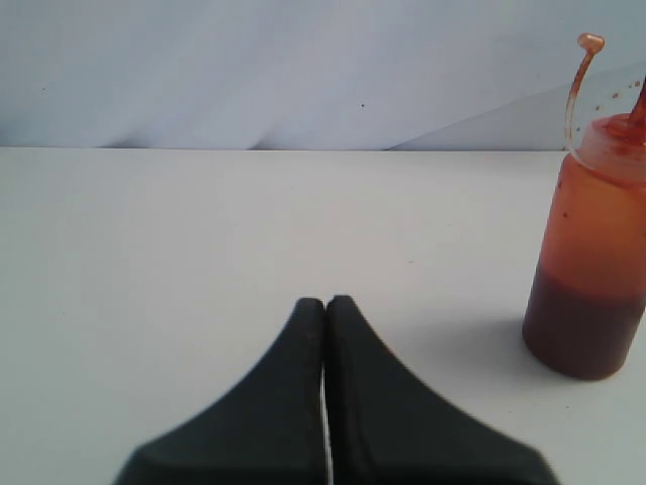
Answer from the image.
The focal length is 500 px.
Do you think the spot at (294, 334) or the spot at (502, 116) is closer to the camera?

The spot at (294, 334).

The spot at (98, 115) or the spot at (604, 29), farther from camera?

The spot at (98, 115).

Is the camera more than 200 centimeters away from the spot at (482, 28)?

No.

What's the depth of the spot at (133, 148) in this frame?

75.5 centimeters.

